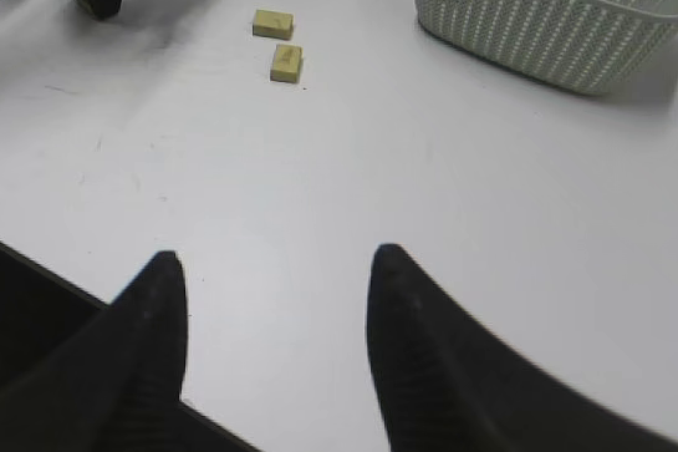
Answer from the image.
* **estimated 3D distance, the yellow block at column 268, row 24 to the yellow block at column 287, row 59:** 45 mm.
